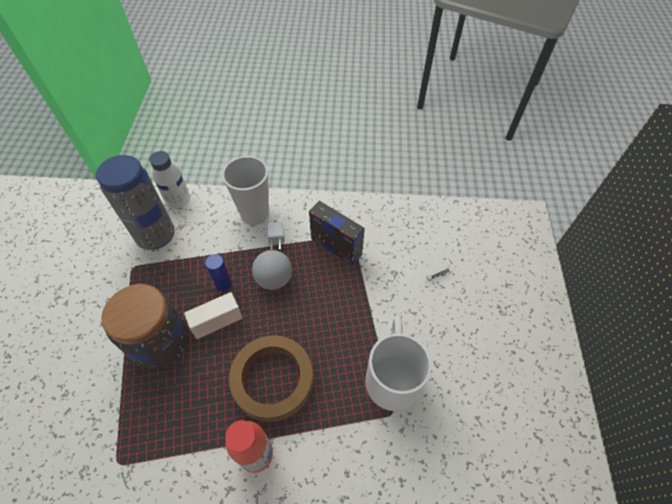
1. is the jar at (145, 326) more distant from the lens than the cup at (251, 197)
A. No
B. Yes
A. No
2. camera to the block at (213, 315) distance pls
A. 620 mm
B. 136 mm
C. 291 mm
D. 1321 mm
A. 620 mm
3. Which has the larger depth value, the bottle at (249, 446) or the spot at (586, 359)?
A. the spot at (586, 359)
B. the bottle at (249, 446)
A. the spot at (586, 359)
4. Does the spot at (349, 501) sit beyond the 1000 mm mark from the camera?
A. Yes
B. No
B. No
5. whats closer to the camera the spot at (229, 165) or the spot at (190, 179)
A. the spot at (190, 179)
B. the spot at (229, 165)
B. the spot at (229, 165)
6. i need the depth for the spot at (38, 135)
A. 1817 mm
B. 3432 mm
A. 1817 mm
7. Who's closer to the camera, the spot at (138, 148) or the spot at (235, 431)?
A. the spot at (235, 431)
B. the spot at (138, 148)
A. the spot at (235, 431)
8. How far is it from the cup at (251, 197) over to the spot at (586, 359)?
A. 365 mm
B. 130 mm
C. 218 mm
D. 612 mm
D. 612 mm
